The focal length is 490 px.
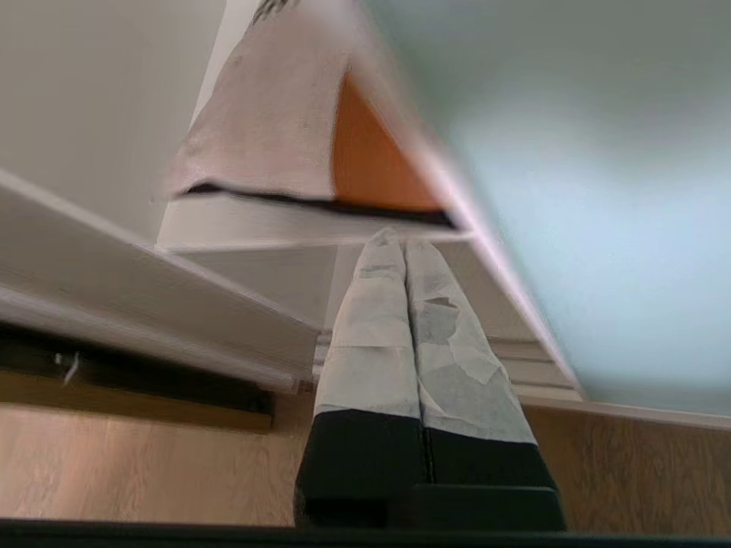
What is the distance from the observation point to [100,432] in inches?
56.35

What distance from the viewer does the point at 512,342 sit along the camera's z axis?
0.895 meters

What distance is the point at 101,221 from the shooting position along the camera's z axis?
59.4 cm

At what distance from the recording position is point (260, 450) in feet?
3.731

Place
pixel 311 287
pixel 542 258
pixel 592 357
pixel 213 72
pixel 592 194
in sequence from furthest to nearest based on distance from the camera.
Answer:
pixel 311 287 → pixel 213 72 → pixel 592 357 → pixel 542 258 → pixel 592 194

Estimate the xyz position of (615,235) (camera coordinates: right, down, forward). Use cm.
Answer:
(13.1, -2.0, 25.9)

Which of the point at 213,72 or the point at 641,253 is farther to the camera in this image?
the point at 213,72

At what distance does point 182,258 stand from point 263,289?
0.563ft

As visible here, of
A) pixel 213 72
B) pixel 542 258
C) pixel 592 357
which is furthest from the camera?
pixel 213 72

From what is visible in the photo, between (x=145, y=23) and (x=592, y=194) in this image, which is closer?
(x=592, y=194)

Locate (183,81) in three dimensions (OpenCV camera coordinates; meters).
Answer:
(-0.260, -0.275, 0.689)

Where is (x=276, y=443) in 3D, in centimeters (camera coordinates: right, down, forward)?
(-20.8, 39.2, 112.5)

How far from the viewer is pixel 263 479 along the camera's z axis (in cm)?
110.1

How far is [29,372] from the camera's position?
26.14 inches

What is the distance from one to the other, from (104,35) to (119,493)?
1185mm

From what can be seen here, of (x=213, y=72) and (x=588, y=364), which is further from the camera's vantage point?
(x=213, y=72)

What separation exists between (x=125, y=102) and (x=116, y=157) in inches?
2.85

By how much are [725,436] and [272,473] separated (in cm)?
86.1

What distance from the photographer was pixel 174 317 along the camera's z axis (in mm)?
707

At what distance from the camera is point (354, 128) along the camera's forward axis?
40.7 centimetres

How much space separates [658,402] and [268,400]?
78.4cm

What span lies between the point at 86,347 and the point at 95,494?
2.723 feet

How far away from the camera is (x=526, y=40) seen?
0.509 feet
